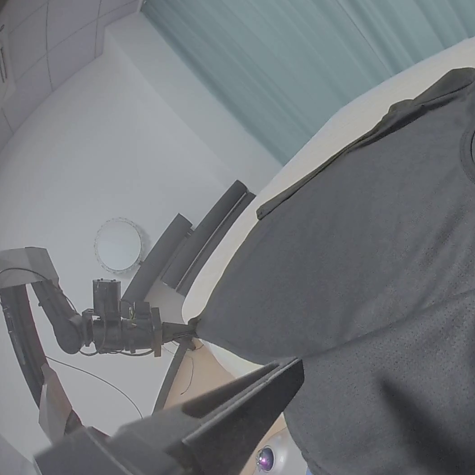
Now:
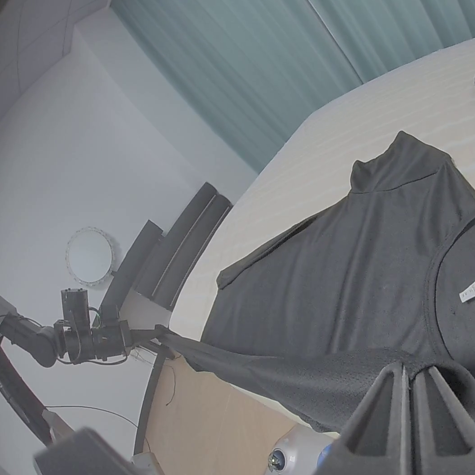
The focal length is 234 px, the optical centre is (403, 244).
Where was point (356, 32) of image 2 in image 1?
[381, 28]
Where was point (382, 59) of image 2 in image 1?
[409, 53]
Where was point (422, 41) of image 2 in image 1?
[449, 32]
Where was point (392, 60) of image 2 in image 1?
[419, 54]
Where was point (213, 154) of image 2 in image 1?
[243, 152]
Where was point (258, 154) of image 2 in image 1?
[287, 151]
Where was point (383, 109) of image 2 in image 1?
[408, 87]
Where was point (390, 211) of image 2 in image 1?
[411, 158]
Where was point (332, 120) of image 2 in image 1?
[357, 108]
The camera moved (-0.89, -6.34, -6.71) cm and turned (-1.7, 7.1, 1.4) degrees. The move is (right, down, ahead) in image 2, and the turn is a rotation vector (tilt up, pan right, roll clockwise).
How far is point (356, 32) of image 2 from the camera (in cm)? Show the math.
Match in image 1: (381, 28)
Lens distortion: too large to triangulate
Depth ≈ 116.1 cm
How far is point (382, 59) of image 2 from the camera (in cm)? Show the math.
Match in image 1: (409, 53)
Lens distortion: too large to triangulate
Depth ≈ 129.5 cm
